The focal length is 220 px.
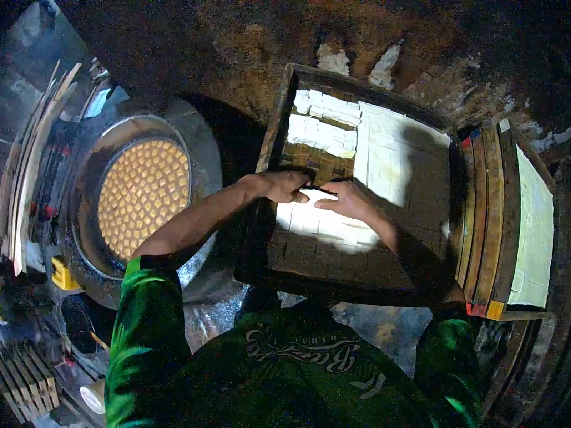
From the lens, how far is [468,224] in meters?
0.56

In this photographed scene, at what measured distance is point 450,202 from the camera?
1.880 ft

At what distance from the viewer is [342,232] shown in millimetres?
518

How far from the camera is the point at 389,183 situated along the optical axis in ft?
1.79

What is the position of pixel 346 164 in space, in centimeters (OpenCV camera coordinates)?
(16.6, -13.4, 56.9)

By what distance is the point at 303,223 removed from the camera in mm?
517

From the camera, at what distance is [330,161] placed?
0.57 metres

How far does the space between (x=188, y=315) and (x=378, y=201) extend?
1.47 m

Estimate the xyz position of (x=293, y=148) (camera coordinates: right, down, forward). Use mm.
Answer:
(20, -173, 558)

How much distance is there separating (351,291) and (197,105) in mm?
1021

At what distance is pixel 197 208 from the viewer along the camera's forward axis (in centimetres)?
33.2

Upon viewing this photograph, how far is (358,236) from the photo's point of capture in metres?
0.52

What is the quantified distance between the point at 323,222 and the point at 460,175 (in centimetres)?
55.9

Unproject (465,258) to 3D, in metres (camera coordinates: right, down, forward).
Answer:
(0.601, 0.145, 0.537)

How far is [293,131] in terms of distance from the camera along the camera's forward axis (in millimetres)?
542
